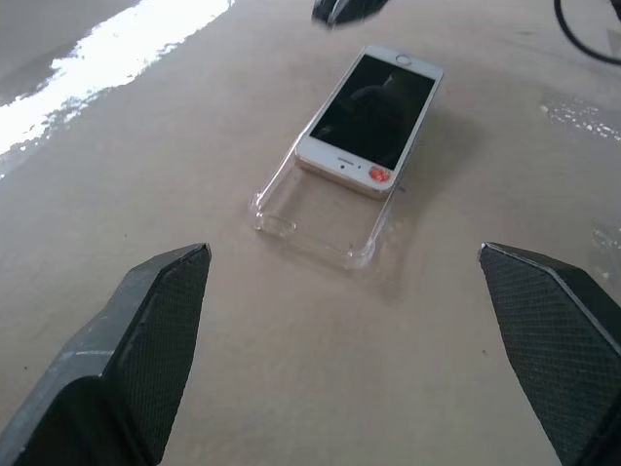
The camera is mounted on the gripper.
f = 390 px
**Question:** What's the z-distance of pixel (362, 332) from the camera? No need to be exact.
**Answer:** ~15 centimeters

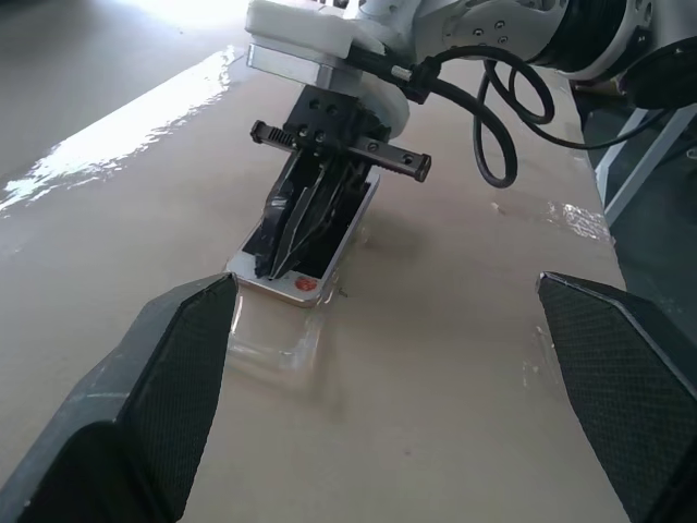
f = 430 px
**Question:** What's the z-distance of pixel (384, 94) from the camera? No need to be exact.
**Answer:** ~21 centimeters

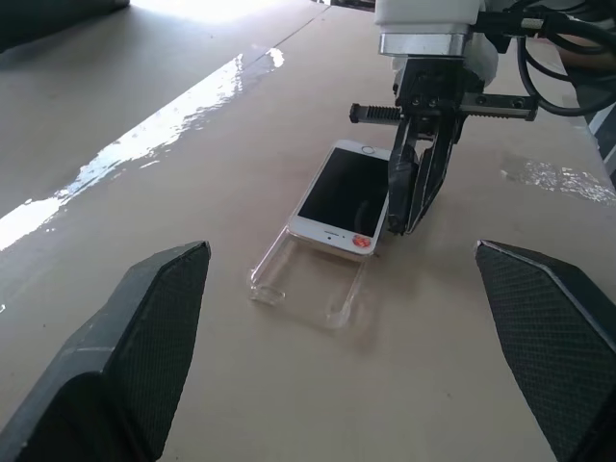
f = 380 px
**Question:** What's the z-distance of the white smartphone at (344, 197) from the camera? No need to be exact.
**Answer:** ~25 centimeters

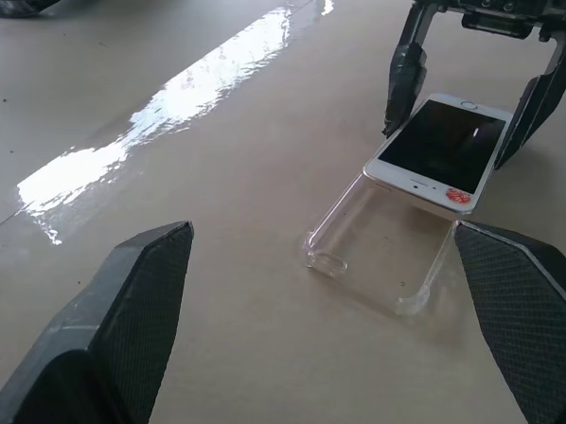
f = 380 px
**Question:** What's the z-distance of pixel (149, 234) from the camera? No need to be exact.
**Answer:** ~9 centimeters

